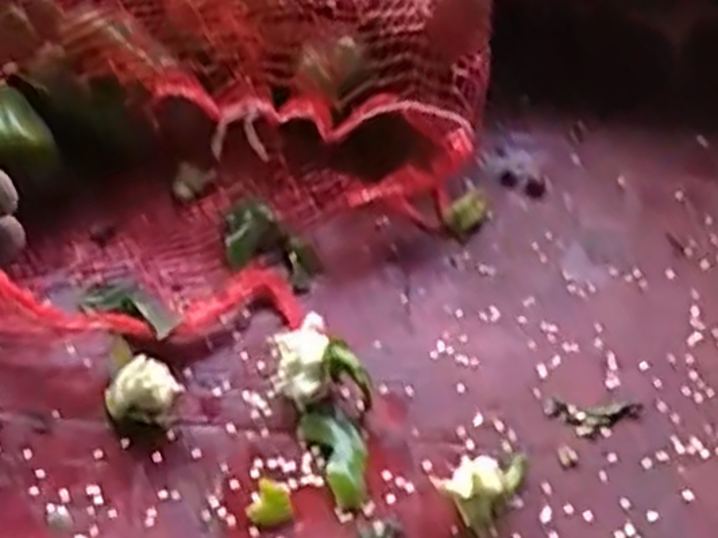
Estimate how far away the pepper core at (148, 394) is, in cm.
50.2
